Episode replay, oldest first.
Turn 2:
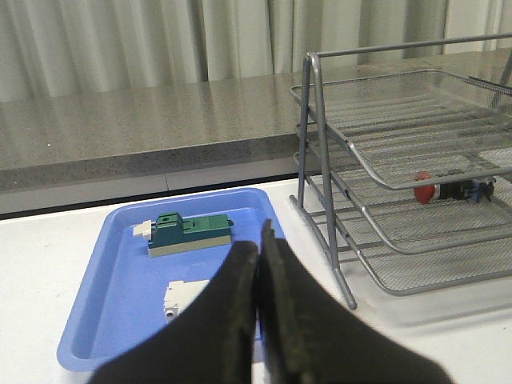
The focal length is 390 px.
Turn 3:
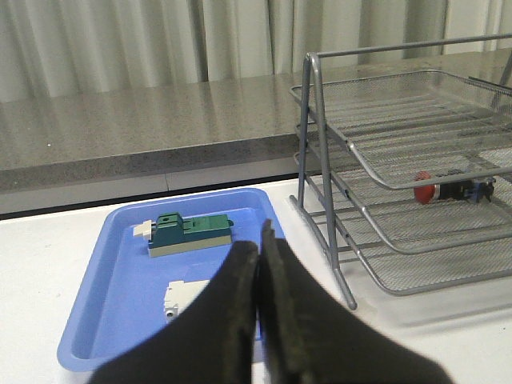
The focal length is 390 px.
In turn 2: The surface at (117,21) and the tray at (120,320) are ninety-five centimetres apart.
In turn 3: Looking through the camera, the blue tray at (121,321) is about forty-five centimetres away.
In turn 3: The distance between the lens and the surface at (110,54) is one hundred fifteen centimetres.
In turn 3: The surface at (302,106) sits fifty-three centimetres from the camera.
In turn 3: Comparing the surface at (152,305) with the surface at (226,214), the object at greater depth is the surface at (226,214).
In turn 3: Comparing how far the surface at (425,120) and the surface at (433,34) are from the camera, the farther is the surface at (433,34).
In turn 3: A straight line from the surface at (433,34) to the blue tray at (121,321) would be one hundred twenty-five centimetres long.
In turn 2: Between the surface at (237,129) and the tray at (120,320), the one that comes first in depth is the tray at (120,320).
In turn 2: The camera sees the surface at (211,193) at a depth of sixty-seven centimetres.
